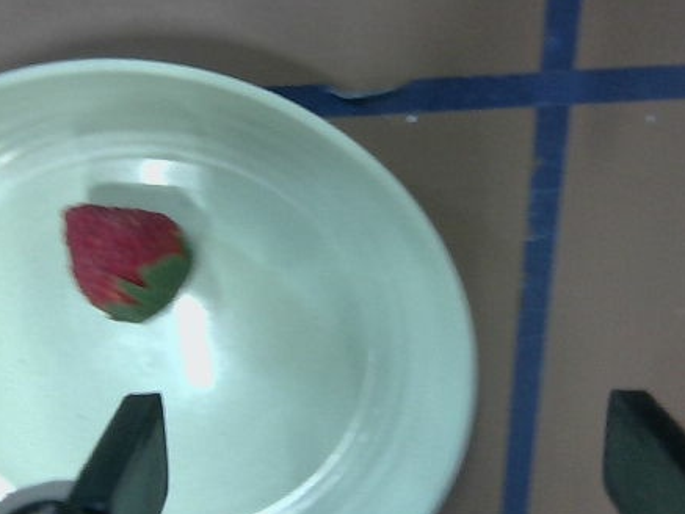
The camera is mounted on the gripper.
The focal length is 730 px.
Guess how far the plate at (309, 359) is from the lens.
22.8 cm

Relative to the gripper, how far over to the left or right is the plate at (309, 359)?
left 2.0 cm

